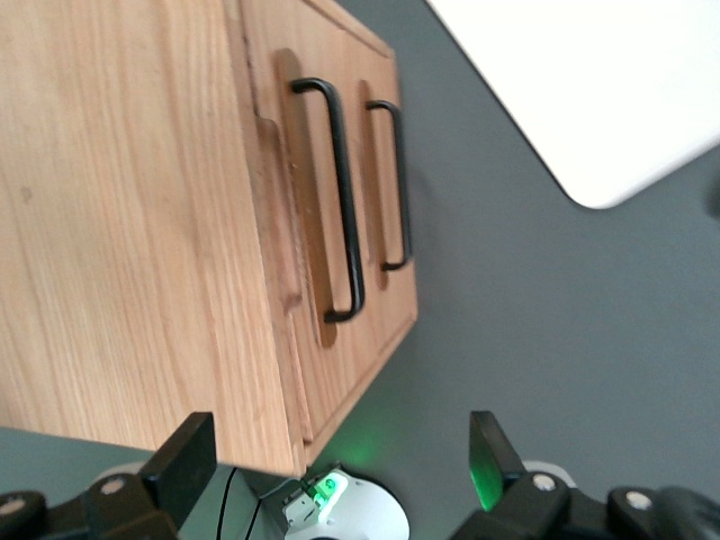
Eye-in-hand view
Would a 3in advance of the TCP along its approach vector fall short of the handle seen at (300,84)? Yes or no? yes
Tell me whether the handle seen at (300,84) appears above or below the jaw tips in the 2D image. above
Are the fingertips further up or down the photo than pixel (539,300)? down
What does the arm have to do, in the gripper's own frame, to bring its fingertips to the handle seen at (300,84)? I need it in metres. 0.033m left, 0.158m up, 0.150m forward
